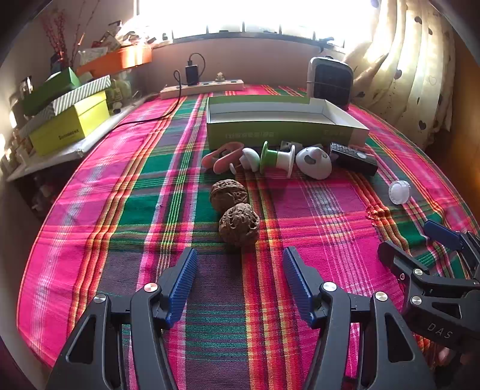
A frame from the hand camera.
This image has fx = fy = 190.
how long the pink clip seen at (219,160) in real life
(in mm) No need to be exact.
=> The maximum extent of the pink clip seen at (219,160) is roughly 46 mm.
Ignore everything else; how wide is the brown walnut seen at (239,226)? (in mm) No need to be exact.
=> To grasp the brown walnut seen at (239,226), the gripper must open about 27 mm.
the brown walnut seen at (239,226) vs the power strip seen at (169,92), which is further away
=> In this photo, of the brown walnut seen at (239,226) and the power strip seen at (169,92), the more distant one is the power strip.
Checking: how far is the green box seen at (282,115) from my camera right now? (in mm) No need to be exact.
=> Along the camera's viewing axis, the green box seen at (282,115) is 310 mm out.
